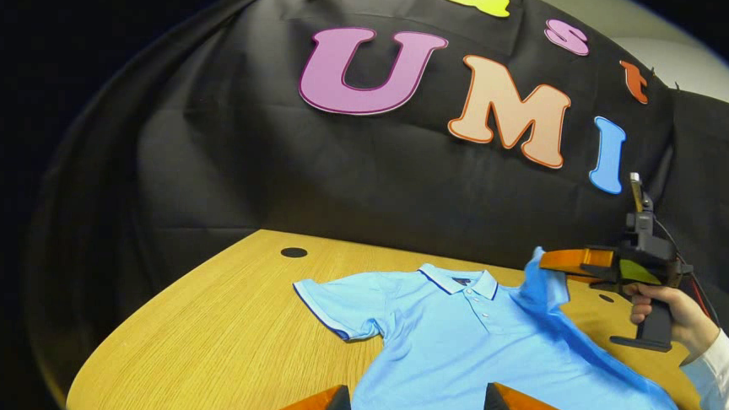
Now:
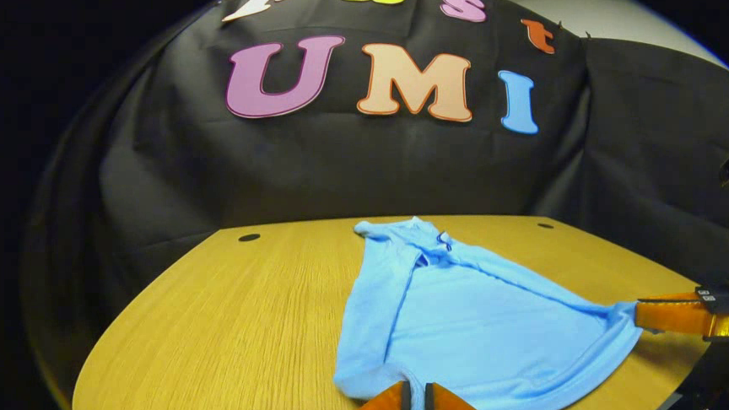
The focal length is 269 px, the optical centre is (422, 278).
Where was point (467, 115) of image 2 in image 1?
[558, 162]
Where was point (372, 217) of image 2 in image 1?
[434, 256]
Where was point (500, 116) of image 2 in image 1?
[589, 169]
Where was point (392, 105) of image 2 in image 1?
[486, 134]
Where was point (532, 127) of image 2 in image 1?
[617, 186]
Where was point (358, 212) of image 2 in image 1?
[420, 246]
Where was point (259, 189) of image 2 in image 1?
[315, 196]
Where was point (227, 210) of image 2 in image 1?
[274, 210]
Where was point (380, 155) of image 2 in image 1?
[460, 188]
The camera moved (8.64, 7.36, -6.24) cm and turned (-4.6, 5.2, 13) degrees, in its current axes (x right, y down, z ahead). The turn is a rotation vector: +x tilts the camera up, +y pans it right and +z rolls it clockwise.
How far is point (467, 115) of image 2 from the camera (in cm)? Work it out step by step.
Same point in image 1: (558, 162)
Lens distortion: too large to triangulate
Depth by eye: about 64.9 cm
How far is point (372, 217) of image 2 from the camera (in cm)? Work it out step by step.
Same point in image 1: (434, 256)
Lens distortion: too large to triangulate
Depth by eye: about 71.0 cm
